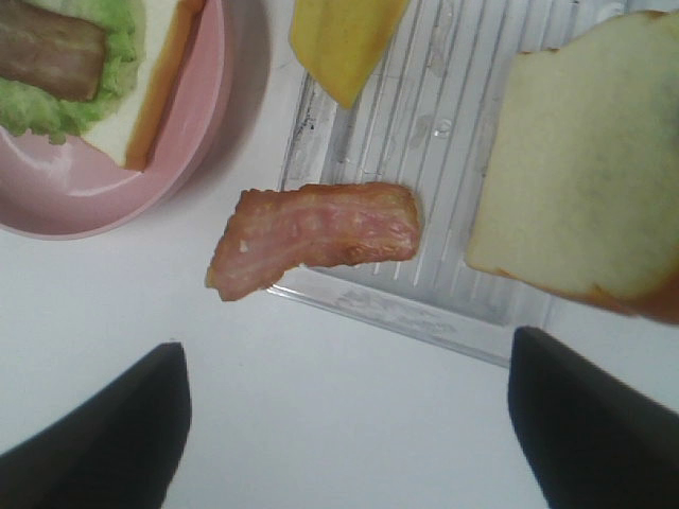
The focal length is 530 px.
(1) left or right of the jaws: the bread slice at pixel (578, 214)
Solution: Right
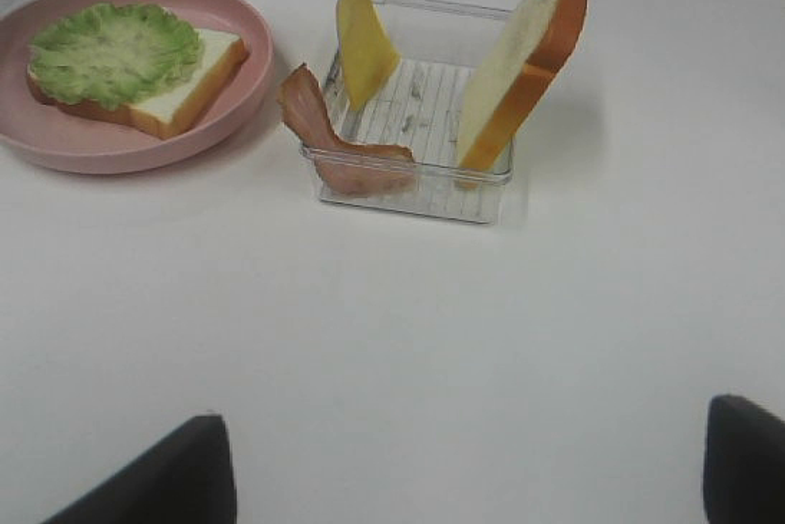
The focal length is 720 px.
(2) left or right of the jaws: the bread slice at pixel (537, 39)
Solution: Right
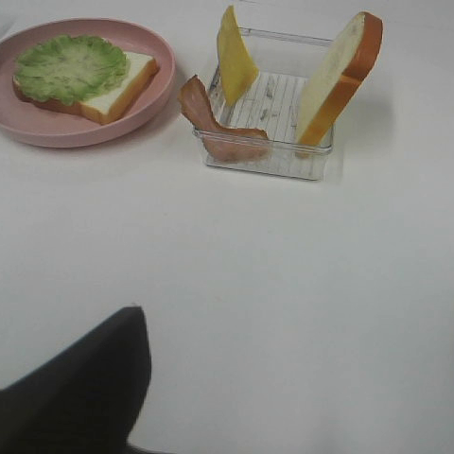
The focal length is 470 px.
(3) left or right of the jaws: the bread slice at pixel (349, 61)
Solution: Right
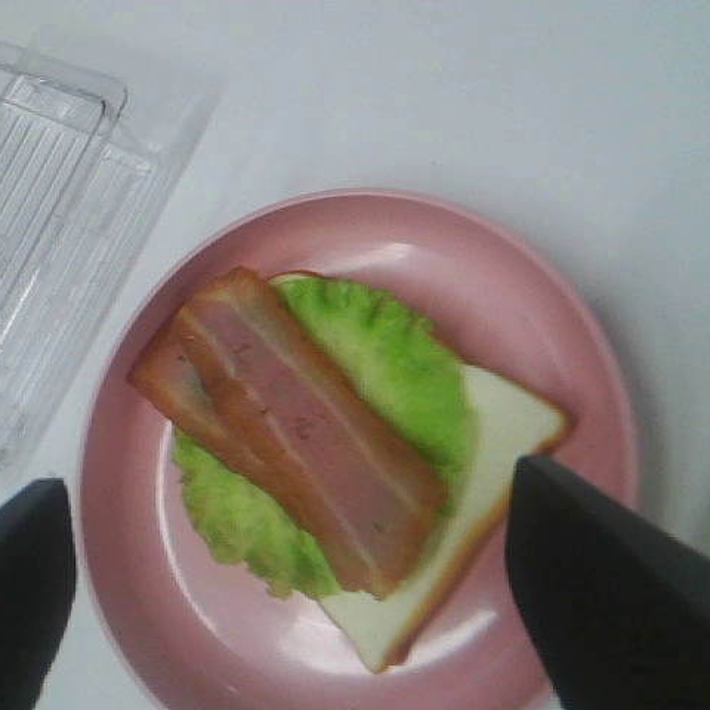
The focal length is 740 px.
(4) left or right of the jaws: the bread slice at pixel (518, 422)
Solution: Right
